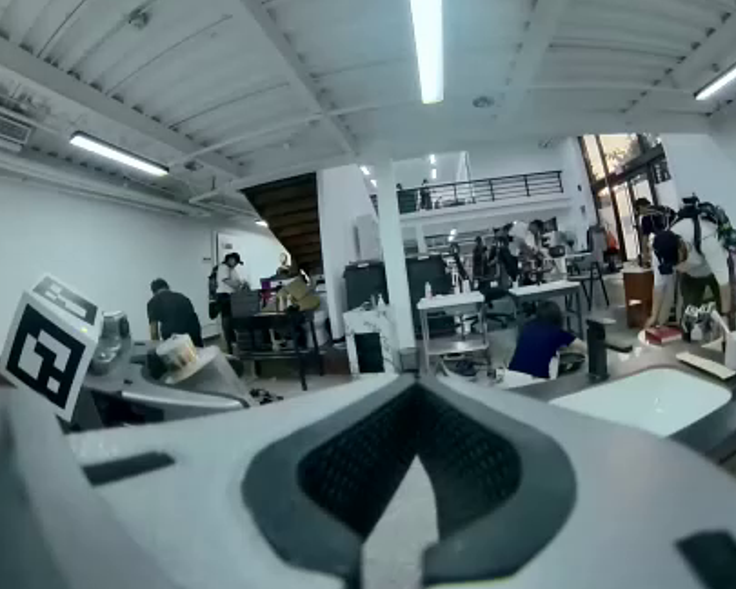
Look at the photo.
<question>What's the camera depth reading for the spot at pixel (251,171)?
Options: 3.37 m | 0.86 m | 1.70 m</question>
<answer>3.37 m</answer>
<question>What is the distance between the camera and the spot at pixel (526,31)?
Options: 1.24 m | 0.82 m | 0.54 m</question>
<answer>1.24 m</answer>
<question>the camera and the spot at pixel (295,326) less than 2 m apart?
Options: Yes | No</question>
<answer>No</answer>
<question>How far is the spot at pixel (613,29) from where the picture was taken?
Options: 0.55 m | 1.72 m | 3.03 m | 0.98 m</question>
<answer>0.98 m</answer>
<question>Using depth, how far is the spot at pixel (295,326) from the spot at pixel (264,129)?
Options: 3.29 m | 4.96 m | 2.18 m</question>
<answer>2.18 m</answer>
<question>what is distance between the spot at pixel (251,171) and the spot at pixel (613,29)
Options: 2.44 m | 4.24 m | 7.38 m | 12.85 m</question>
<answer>4.24 m</answer>
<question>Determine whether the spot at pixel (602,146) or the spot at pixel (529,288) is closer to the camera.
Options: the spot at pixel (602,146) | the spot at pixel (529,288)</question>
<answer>the spot at pixel (529,288)</answer>
